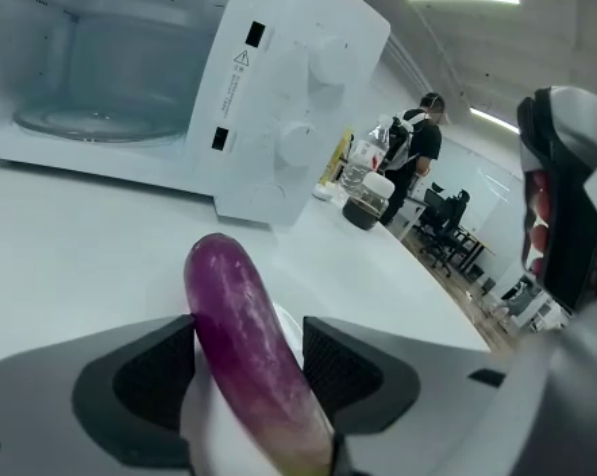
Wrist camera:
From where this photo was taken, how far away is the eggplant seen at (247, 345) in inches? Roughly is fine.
3

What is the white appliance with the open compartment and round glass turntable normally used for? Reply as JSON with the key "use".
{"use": "heating food"}

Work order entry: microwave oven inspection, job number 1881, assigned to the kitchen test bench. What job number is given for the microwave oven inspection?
The job number is 1881.

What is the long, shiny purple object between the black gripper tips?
An eggplant

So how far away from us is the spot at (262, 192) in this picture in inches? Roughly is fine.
8

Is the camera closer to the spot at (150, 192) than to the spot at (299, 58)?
no

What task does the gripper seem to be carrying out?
Picking up or placing a vegetable

